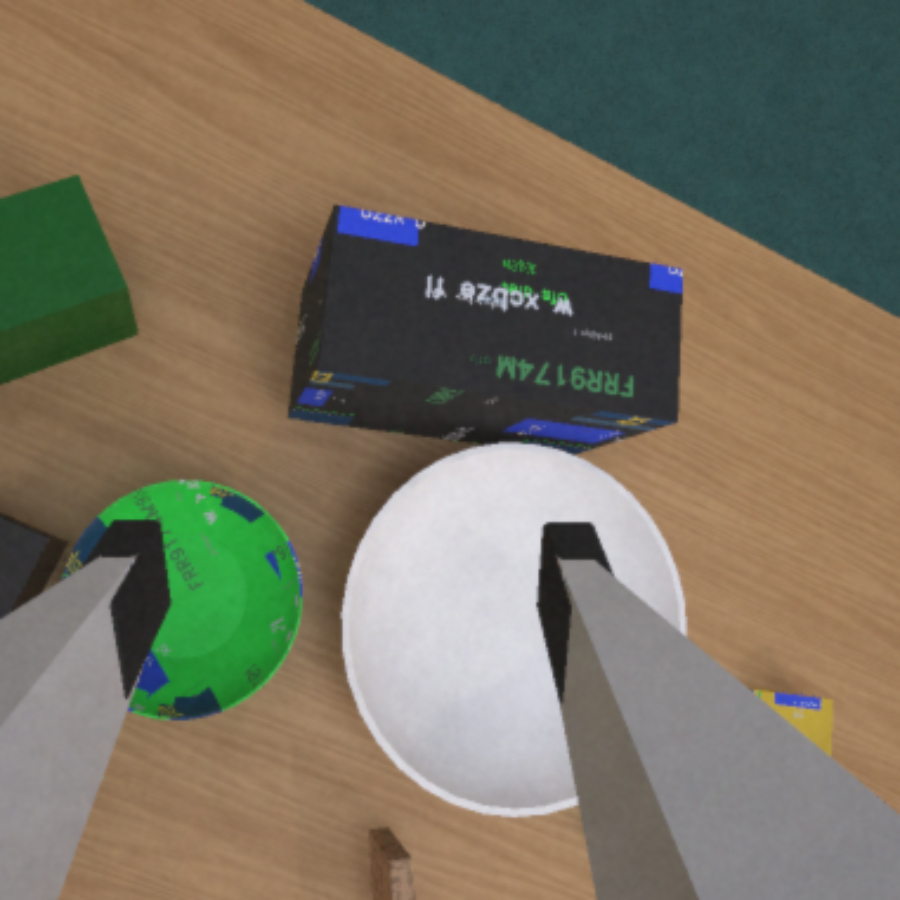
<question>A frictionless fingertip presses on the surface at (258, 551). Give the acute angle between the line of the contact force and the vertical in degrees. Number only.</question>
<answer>40</answer>
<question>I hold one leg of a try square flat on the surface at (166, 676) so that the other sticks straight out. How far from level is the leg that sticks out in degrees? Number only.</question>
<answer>53</answer>
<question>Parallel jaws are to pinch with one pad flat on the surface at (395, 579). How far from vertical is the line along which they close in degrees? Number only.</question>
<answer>35</answer>
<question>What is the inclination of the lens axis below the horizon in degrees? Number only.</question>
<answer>71</answer>
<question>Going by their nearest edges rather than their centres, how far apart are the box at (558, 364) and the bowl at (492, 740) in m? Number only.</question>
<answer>0.005</answer>
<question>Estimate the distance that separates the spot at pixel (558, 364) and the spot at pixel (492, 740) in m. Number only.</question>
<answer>0.170</answer>
